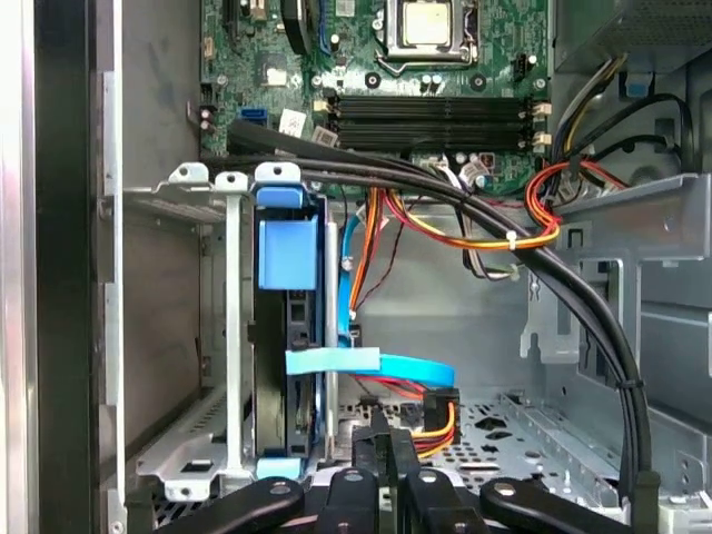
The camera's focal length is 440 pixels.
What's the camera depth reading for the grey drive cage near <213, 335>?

321 mm.

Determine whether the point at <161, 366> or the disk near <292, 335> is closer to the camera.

The disk near <292, 335>.

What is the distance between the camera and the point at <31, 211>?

151 mm.

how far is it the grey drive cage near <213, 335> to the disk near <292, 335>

168 mm.

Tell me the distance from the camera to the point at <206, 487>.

169 mm.

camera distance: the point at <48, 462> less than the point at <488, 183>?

Yep.

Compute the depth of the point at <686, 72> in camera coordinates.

320 mm.

